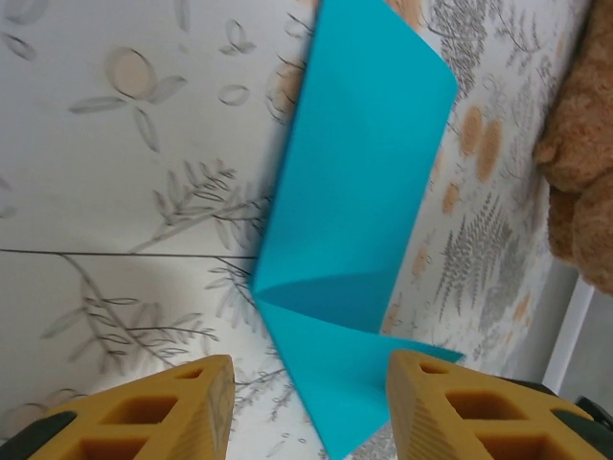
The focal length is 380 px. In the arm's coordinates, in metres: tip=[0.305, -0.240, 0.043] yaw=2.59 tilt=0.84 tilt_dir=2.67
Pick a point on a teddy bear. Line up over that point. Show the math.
Teddy bear: at (573, 152)
Going straight down, the gripper lands at: (227, 318)
Offset right in the image ≈ 0.318 m
Offset up in the image ≈ 0.006 m
Image right, in the arm's axes = (cos(yaw), sin(yaw)) = (cos(2.59), sin(2.59)) = (-0.852, 0.524)
Image up, in the arm's axes = (-sin(yaw), cos(yaw)) = (-0.524, -0.852)
Move = offset right × image right + offset up × image up = 0.318 × (-0.852, 0.524) + 0.006 × (-0.524, -0.852) = (-0.274, 0.162) m
New position = tip + move = (0.305, -0.240) + (-0.274, 0.162) = (0.031, -0.078) m
Length of the move = √((-0.274)² + 0.162²) = 0.318 m
Lined up before the move (within 0.02 m)? 0.318 ≥ 0.02, so no
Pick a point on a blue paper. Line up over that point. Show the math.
Blue paper: at (377, 95)
Going straight down, the gripper lands at: (227, 318)
Offset right in the image ≈ 0.070 m
Offset up in the image ≈ 0.061 m
Image right, in the arm's axes = (cos(yaw), sin(yaw)) = (cos(2.59), sin(2.59)) = (-0.852, 0.524)
Image up, in the arm's axes = (-sin(yaw), cos(yaw)) = (-0.524, -0.852)
Move = offset right × image right + offset up × image up = 0.070 × (-0.852, 0.524) + 0.061 × (-0.524, -0.852) = (-0.092, -0.015) m
New position = tip + move = (0.305, -0.240) + (-0.092, -0.015) = (0.213, -0.255) m
Length of the move = √((-0.092)² + (-0.015)²) = 0.093 m
Lined up before the move (within 0.02 m)? 0.093 ≥ 0.02, so no
